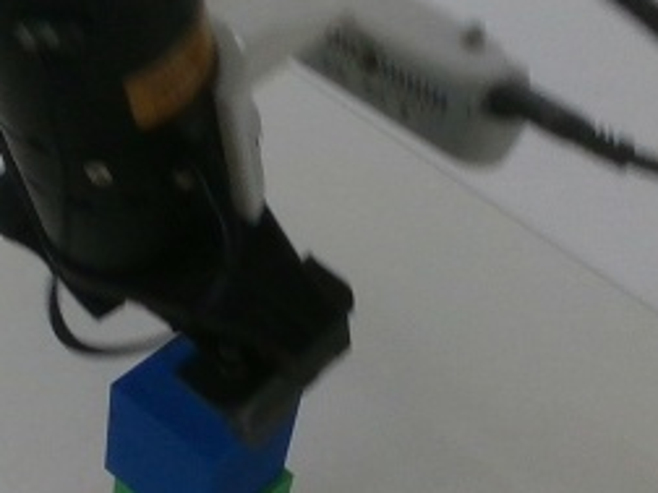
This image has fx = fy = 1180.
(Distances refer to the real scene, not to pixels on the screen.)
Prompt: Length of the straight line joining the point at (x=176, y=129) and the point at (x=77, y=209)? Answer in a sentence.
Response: They're about 0.040 m apart.

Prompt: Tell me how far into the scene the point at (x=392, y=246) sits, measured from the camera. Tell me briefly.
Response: Looks like 0.722 m.

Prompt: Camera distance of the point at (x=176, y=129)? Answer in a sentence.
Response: Its depth is about 0.265 m.

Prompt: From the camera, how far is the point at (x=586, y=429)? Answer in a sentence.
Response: That's 0.642 m.

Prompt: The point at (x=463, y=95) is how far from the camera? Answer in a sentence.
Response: The depth is 0.315 m.

